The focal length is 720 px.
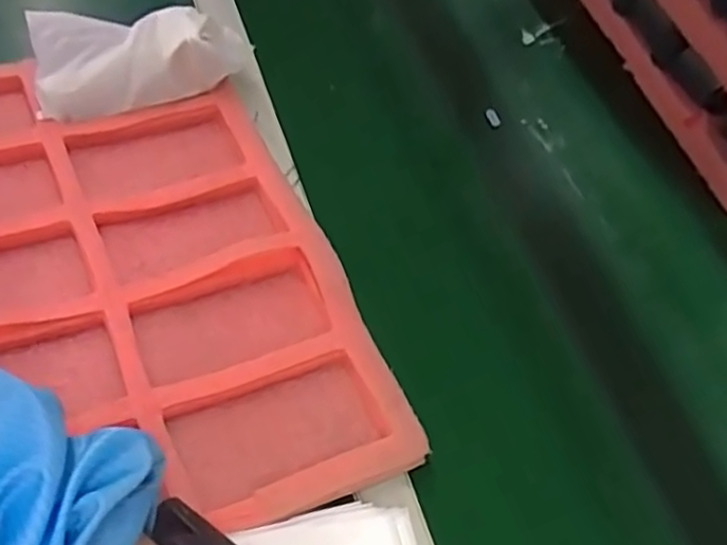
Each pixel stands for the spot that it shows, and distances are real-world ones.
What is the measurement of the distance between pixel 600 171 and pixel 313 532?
492mm

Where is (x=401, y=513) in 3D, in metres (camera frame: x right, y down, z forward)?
(0.023, 0.160, 0.459)

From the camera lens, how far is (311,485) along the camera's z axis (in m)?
0.448

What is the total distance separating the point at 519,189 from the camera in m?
0.728

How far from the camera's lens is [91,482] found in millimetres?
338

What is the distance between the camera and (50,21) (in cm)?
59.8

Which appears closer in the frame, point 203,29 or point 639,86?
point 203,29

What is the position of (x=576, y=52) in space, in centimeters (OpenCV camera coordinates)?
(22.6, -23.4, 85.5)

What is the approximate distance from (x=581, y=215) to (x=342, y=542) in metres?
0.439

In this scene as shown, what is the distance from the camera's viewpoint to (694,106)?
2.552ft

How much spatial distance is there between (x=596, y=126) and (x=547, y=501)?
16.61 inches

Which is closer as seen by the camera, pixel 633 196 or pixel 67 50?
pixel 67 50

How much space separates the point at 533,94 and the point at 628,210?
0.156 m

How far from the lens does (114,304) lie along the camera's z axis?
50.8cm

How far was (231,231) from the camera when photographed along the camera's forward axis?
57.6cm

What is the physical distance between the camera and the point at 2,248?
53.1 centimetres

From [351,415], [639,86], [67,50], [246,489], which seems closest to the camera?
[246,489]

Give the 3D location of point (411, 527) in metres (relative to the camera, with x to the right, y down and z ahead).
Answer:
(0.030, 0.169, 0.458)

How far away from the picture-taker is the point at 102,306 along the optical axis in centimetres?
50.4

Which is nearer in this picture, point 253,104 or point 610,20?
point 253,104

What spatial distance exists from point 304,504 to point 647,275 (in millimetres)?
430

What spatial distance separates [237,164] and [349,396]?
23.3cm

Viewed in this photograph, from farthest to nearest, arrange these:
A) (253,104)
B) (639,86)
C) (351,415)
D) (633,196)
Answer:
(639,86) > (633,196) > (253,104) > (351,415)
